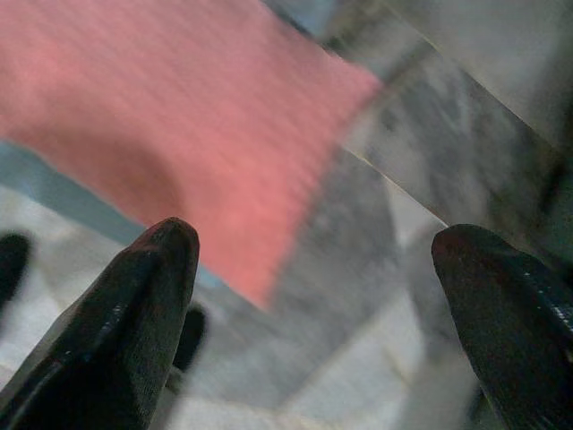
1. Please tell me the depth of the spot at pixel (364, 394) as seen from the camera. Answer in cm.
65.0
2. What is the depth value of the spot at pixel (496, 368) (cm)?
7.3
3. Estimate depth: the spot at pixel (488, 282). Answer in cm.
7.4
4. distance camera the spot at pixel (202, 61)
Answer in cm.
29.1
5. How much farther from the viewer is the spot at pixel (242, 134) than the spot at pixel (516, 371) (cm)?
22.8
